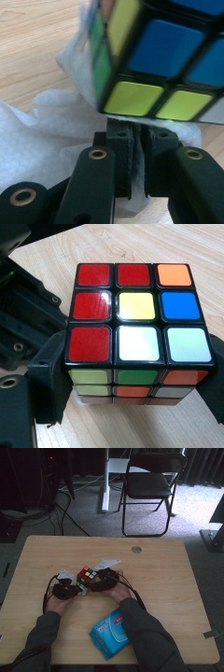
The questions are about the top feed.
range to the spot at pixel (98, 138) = 8.7 cm
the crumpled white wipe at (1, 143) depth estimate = 9.7 cm
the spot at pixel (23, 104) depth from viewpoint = 12.6 cm
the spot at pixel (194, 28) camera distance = 4.9 cm
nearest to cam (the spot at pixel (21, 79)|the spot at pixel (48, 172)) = the spot at pixel (48, 172)
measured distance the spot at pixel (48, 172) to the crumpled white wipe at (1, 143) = 2.5 cm
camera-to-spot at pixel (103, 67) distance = 6.8 cm
